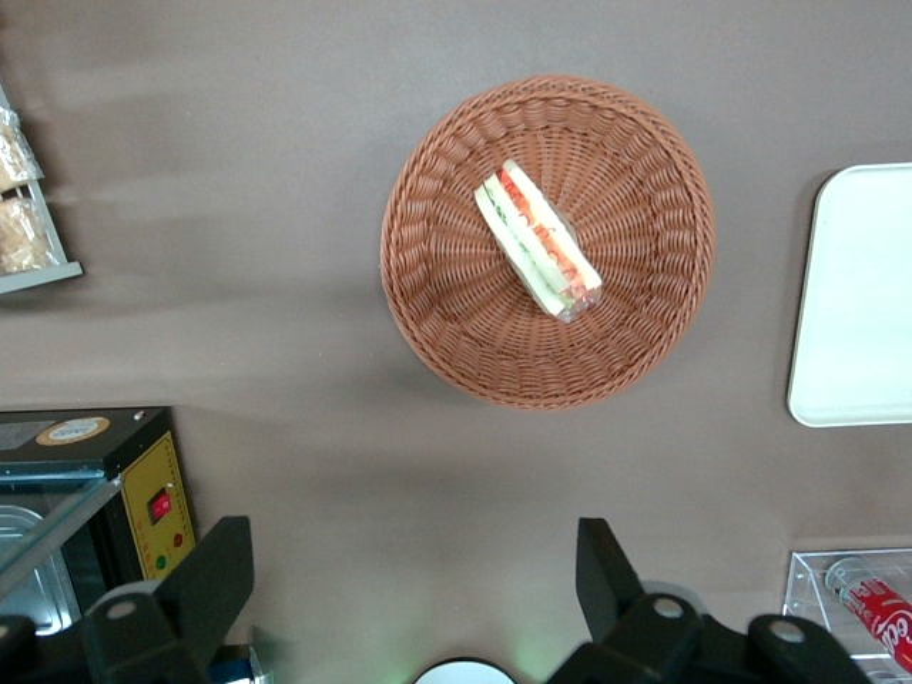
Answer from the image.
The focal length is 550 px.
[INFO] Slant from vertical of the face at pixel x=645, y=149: 26°
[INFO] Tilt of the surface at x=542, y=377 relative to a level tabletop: 53°
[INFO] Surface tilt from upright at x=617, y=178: 80°
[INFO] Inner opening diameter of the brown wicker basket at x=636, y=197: 10.8 inches
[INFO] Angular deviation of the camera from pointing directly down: 17°
